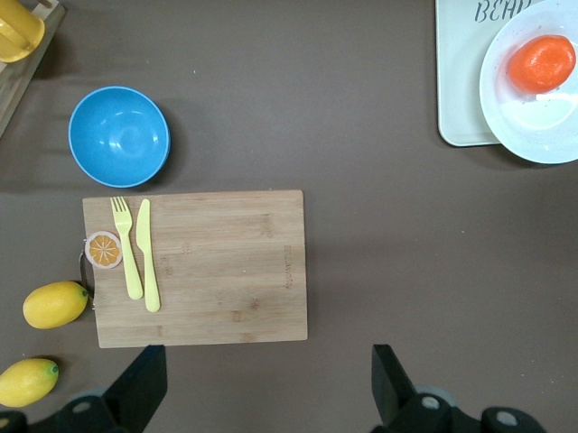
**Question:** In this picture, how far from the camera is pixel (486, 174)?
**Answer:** ~21.4 in

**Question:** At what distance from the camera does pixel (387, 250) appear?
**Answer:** ~21.8 in

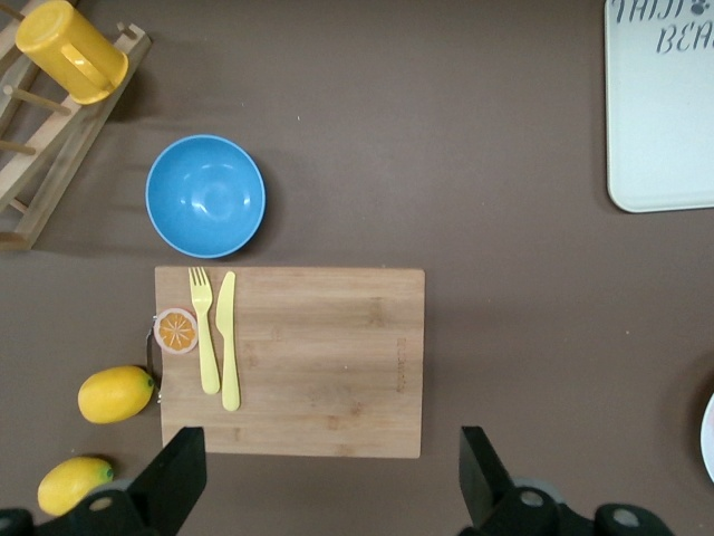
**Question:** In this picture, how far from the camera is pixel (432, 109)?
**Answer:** ~20.2 in

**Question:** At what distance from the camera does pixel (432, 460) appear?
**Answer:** ~21.8 in

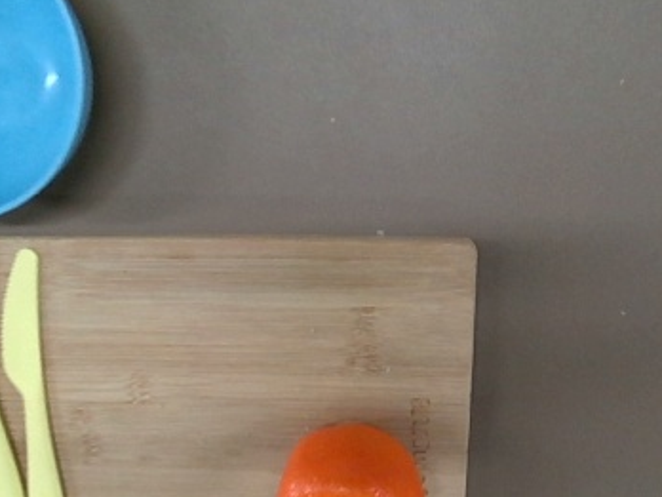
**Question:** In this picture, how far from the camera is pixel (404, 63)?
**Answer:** ~14.9 in

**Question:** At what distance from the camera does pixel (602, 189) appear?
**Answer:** ~15.0 in

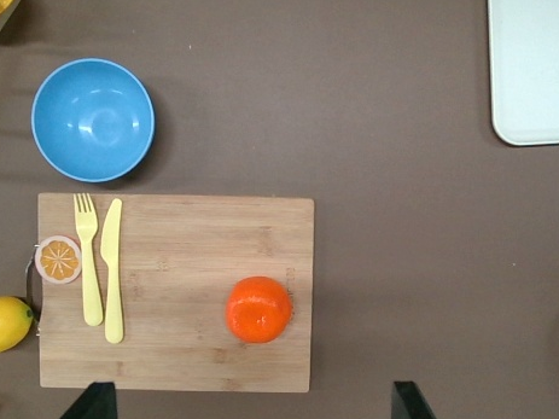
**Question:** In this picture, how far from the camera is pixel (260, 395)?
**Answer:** ~22.9 in

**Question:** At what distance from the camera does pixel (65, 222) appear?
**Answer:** ~22.0 in

